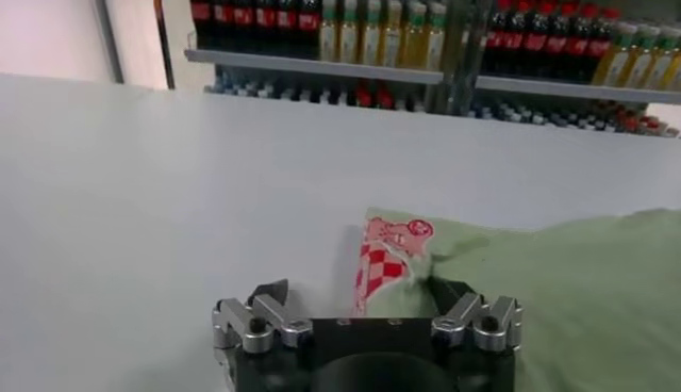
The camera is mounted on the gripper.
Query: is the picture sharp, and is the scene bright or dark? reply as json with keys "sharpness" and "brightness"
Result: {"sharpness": "a bit soft", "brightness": "bright"}
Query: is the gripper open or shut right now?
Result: open, jaws spread apart
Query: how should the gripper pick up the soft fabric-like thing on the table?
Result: pinch a loose fold and lift slowly
Query: How much farther from the camera is the point at x=430, y=44 than the point at x=572, y=299? Measure in cm.
Result: approximately 91.2 centimeters
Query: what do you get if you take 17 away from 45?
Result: 45 minus 17 is 28.
Query: What depth would a depth sensor at the camera report for the point at x=553, y=289? Measure in cm.
Result: approximately 24.4 centimeters
